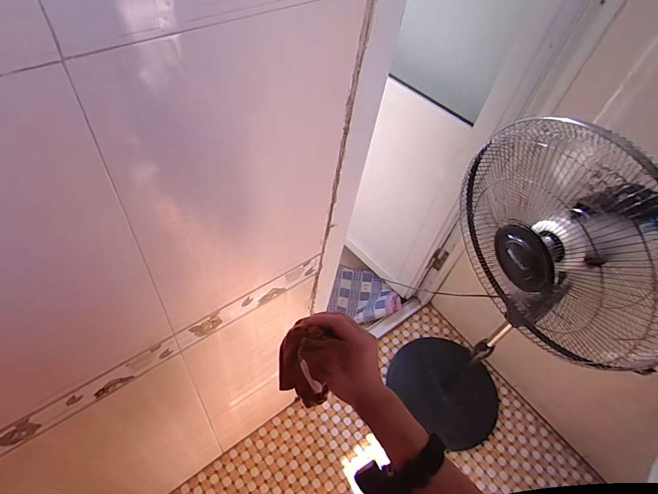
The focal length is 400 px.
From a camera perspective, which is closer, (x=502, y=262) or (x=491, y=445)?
(x=502, y=262)

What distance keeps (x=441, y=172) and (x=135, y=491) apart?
135.6cm

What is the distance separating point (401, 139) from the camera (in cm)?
140.2

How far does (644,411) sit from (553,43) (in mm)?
1002

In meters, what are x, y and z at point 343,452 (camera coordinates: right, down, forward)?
(0.023, 0.350, 0.689)

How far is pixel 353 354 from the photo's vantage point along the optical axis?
18.25 inches

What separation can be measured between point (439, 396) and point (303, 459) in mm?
976

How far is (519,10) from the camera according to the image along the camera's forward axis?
945 mm

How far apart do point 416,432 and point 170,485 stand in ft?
3.492

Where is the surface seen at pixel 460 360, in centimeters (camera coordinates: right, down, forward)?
(50.1, 43.7, 159.2)

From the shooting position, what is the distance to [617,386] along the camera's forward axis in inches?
46.84

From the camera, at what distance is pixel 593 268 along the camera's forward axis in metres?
0.604

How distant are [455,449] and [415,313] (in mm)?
526

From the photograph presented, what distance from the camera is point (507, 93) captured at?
40.29 inches

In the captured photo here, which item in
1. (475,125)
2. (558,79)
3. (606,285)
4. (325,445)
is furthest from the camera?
(475,125)

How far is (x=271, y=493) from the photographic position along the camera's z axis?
0.653m

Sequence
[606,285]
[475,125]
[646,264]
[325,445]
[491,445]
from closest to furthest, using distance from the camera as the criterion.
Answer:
1. [646,264]
2. [606,285]
3. [325,445]
4. [475,125]
5. [491,445]

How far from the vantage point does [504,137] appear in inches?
26.67

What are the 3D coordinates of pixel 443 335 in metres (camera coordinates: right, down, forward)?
(0.469, 0.365, 1.701)

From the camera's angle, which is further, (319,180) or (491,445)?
(491,445)

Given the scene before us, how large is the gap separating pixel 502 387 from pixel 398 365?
40.4cm

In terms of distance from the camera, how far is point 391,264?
175.8cm

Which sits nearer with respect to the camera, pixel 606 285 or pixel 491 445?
pixel 606 285
